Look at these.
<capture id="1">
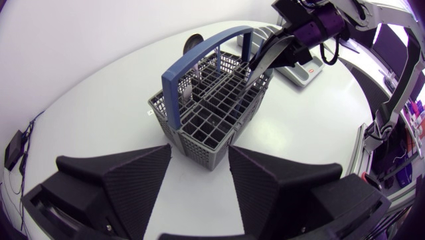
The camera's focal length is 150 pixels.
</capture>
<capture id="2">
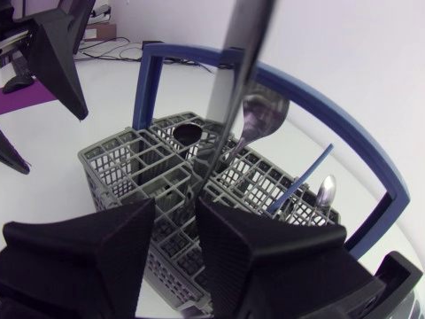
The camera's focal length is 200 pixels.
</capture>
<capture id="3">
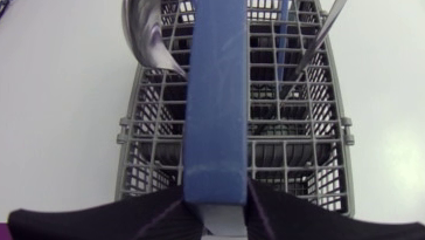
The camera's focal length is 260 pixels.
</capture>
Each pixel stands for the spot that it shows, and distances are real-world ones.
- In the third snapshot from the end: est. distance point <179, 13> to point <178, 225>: 797 mm
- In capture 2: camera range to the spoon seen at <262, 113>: 147 mm
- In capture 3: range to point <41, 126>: 332 mm
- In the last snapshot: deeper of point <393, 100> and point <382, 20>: point <382, 20>
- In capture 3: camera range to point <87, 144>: 311 mm
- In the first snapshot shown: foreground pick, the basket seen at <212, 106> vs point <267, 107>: the basket seen at <212, 106>
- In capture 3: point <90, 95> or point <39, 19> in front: point <90, 95>
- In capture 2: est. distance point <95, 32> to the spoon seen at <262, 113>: 2177 mm
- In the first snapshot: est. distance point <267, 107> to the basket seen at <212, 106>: 216 mm
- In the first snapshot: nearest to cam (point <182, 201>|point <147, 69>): point <182, 201>
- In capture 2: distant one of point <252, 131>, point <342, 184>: point <342, 184>
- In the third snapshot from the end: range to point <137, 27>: 543 mm
